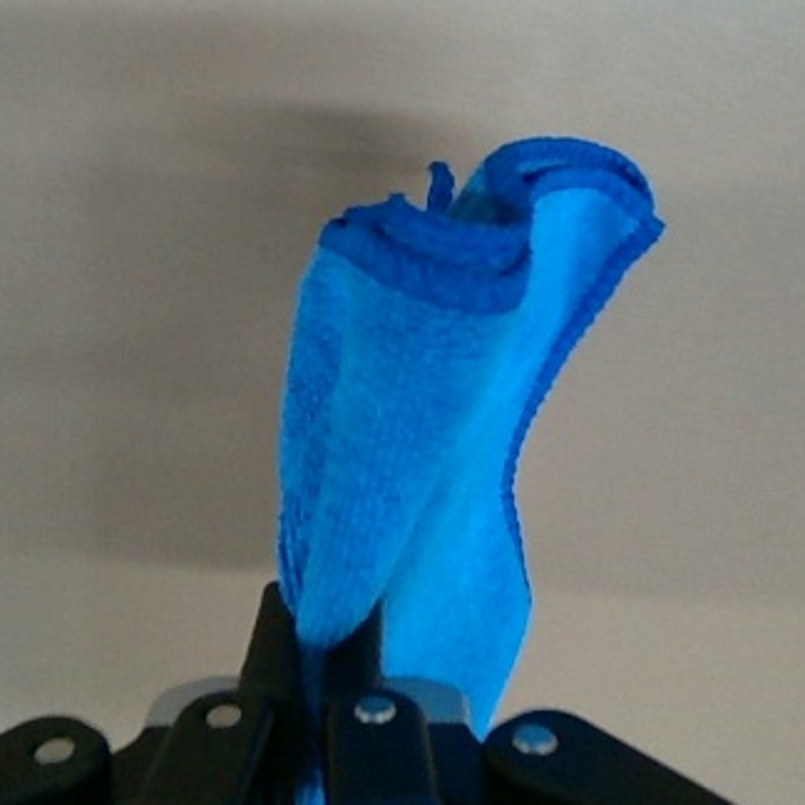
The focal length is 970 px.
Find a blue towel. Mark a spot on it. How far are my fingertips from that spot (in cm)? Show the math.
Where the fingertips would meet: pixel (322, 634), depth: about 16.4 cm
Blue towel: pixel (443, 316), depth: about 15.0 cm
Forward = object depth - fingertip depth = 15.0 - 16.4 = -1.4 cm
Right of the fingertips: about 2.0 cm
Down from the fingertips: about -5.5 cm
Straight-line distance = sqrt(forward^2 + right^2 + down^2) = sqrt((-1.4)^2 + 2.0^2 + (-5.5)^2) = 6.0 cm
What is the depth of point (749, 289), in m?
0.32
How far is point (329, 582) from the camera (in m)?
0.14
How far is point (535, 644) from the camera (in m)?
0.36
